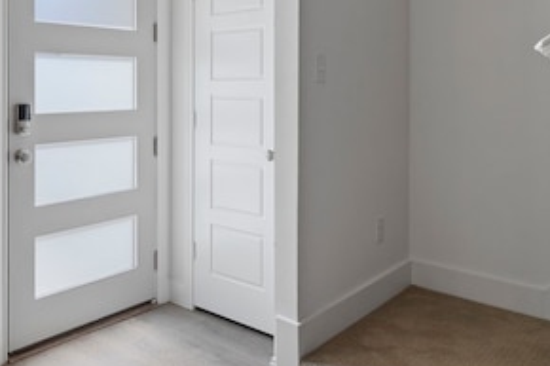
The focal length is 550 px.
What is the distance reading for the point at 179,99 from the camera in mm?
3028

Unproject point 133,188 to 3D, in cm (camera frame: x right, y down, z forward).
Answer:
(-78, 3, 294)

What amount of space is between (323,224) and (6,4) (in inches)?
65.6

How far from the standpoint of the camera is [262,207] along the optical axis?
2.82 metres

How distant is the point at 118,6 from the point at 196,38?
0.46 m

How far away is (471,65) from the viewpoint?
9.25 ft

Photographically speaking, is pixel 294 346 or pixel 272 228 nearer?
pixel 294 346

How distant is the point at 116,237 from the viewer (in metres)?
2.91

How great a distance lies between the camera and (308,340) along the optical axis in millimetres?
2342

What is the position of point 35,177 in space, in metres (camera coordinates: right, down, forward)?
(-1.12, -0.02, 2.44)

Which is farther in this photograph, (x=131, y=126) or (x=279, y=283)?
(x=131, y=126)

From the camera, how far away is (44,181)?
2494mm

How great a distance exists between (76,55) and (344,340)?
1.77 meters

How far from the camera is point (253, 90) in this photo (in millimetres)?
2749

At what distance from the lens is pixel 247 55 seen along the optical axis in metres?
2.73

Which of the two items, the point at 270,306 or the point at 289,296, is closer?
the point at 289,296

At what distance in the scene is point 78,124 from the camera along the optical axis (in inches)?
102

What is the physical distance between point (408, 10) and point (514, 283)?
1411 mm

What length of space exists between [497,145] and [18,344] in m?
2.42

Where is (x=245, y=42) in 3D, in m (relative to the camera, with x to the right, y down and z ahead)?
(-0.15, -0.72, 2.73)

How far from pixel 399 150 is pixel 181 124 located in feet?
3.83
